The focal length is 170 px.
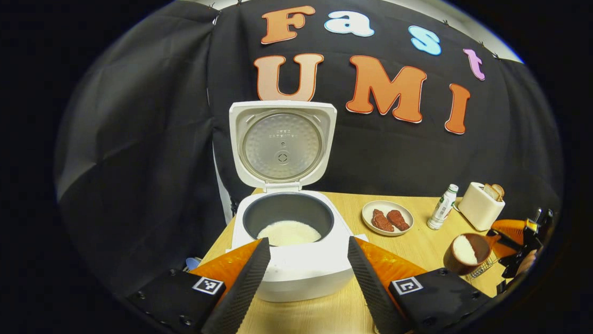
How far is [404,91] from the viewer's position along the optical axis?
0.56 m

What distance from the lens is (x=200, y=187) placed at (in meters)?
0.83

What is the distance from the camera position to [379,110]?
634mm

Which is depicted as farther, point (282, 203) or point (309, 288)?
point (282, 203)

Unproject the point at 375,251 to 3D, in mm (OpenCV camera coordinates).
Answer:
(60, 73, 105)

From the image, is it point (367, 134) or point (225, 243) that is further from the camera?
point (367, 134)

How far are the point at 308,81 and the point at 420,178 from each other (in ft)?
2.52

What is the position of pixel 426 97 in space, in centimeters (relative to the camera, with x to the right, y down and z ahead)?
(57.9, -36.9, 54.4)

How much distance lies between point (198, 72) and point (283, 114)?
720 millimetres

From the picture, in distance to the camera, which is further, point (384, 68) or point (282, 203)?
point (384, 68)

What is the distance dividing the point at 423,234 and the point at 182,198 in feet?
3.46

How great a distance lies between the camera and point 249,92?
774 mm

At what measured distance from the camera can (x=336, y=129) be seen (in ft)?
2.37

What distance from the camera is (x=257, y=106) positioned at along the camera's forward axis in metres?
0.33

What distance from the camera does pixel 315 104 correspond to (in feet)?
1.17

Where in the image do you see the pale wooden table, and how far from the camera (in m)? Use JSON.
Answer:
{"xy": [435, 239], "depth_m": 0.384}

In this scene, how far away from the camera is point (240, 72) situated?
28.40 inches

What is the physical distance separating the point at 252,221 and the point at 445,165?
94.6 cm

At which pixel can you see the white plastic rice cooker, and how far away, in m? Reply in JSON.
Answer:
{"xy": [292, 250], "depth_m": 0.240}
